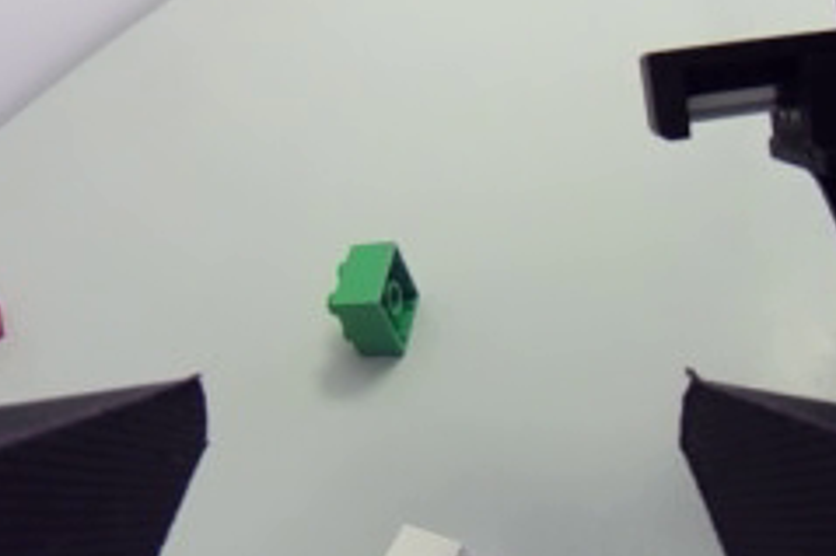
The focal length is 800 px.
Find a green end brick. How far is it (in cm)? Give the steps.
Pixel: (372, 302)
Endpoints: (374, 246), (374, 354)
Size in pixels = 354 - 246 = 108 px
Real size ≈ 4.1 cm
Depth = focal length × real size / size in pixels = 800 × 4.1 / 108 = 30.4 cm
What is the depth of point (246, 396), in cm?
30.6
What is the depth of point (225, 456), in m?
0.284
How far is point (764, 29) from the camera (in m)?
0.393
